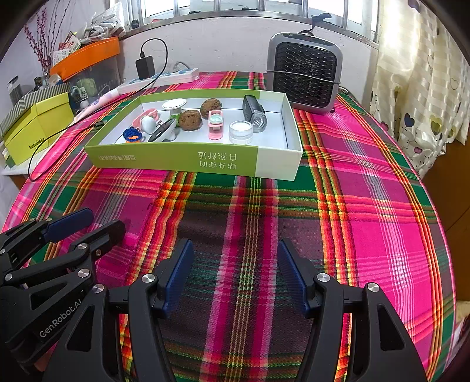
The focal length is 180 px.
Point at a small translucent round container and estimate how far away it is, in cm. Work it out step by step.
Pixel: (240, 130)
Edge pixels: (228, 132), (253, 132)
Span in the image = 253 - 228 = 25 px
Real span ≈ 2.7 cm
Distance from the camera = focal length × real span / span in the image = 180 × 2.7 / 25 = 19.4 cm
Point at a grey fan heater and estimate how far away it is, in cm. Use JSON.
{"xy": [304, 64], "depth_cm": 19.6}
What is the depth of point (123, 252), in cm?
12.0
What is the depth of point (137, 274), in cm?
11.0
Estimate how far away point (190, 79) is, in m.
0.376
